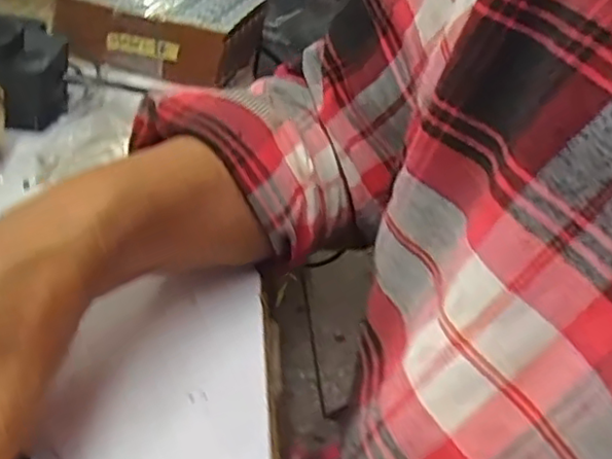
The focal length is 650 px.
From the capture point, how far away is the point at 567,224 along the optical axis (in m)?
0.202

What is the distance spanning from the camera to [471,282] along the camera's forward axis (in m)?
0.216

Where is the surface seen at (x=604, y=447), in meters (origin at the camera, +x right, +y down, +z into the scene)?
(0.075, 0.056, 0.189)

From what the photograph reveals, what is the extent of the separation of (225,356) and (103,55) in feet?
1.038

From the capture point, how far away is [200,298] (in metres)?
0.315

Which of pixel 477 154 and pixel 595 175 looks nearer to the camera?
pixel 595 175

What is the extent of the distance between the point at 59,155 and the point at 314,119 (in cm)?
16.1

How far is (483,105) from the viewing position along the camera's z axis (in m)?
0.232

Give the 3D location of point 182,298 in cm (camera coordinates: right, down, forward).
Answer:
(-6.0, 3.3, 31.2)

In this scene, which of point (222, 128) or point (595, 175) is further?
point (222, 128)

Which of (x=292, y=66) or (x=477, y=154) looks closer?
(x=477, y=154)

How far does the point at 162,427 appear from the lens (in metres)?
0.246

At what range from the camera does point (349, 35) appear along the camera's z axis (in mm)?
333

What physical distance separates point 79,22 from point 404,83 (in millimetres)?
298

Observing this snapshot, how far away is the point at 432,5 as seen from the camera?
0.272 metres

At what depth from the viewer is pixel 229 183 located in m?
0.281

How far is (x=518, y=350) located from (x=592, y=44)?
91mm

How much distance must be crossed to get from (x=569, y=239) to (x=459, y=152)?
0.169 ft

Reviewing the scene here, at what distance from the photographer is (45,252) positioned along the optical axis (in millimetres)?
190

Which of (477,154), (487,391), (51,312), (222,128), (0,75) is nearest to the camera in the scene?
(51,312)

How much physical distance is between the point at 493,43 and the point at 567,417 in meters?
0.117

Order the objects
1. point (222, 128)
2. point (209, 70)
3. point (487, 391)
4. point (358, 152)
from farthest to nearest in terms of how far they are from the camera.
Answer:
1. point (209, 70)
2. point (358, 152)
3. point (222, 128)
4. point (487, 391)

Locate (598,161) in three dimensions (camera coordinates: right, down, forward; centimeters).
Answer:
(7.9, -2.0, 19.6)
